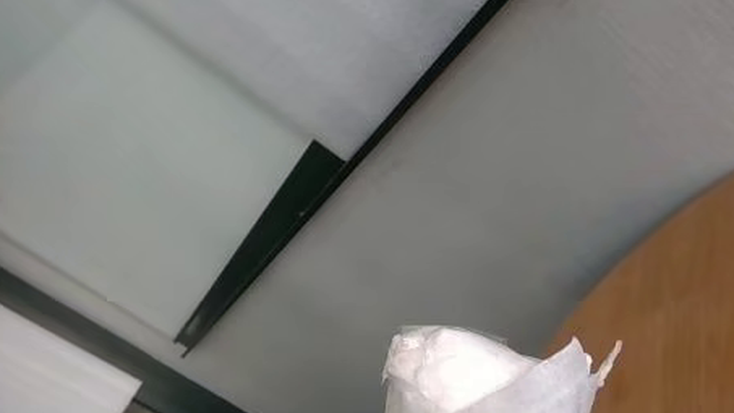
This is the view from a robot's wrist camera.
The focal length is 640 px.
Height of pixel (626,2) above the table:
6.8 in.
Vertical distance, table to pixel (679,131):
2.3 in.
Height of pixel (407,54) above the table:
10.7 in.
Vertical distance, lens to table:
11.6 in.
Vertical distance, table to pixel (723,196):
0.0 in.
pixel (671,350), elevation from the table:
0.0 in.
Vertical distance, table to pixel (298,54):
13.9 in.
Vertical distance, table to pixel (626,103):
4.2 in.
